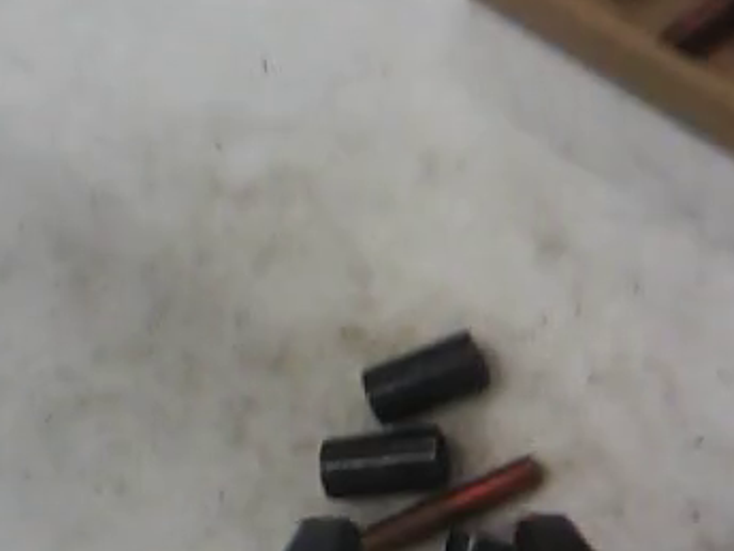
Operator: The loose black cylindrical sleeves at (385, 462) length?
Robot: Approximately 3.7 cm.
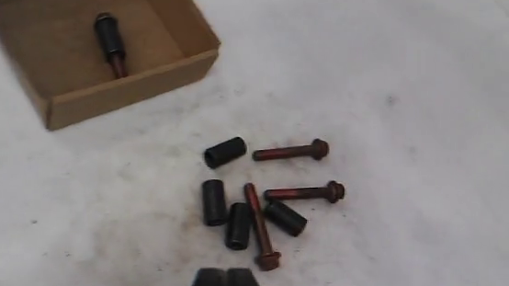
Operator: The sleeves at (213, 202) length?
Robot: Approximately 3.6 cm.
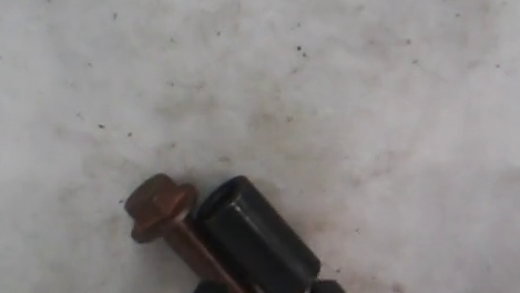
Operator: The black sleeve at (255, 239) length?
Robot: Approximately 3.6 cm.
